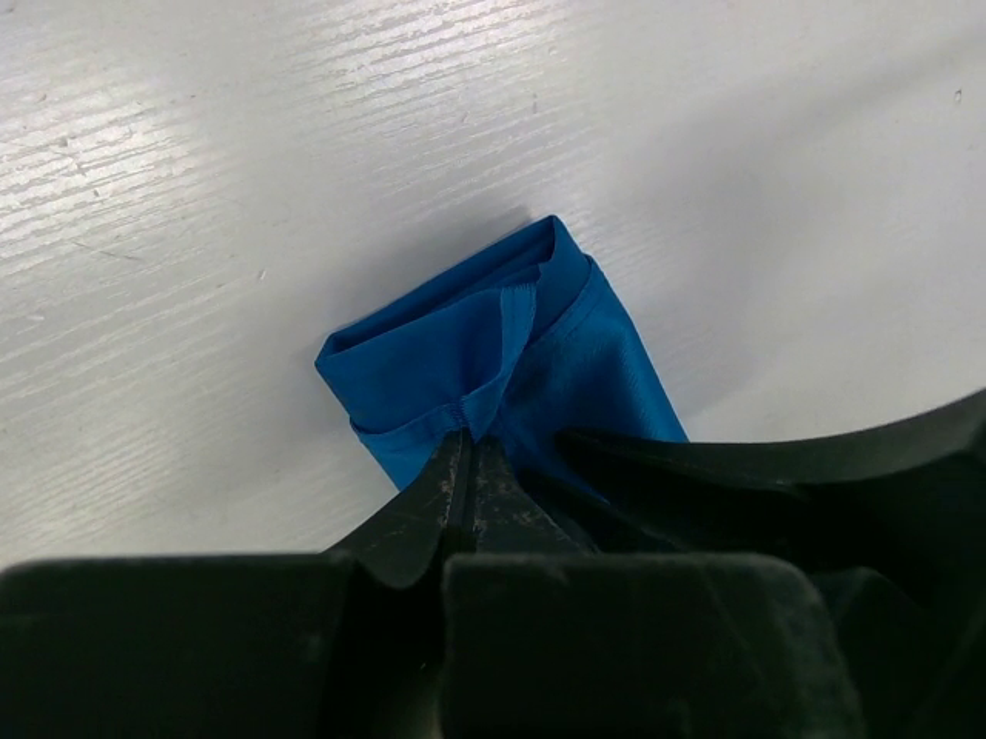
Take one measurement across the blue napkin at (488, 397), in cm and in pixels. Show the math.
Physical size: about 8.2 cm
Endpoints: (378, 459), (630, 319)
Size in pixels = sqrt((630 - 378)^2 + (459 - 319)^2) = 288 px
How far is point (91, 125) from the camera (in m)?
0.13
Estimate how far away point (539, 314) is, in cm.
16.3
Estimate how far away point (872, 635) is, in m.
0.08
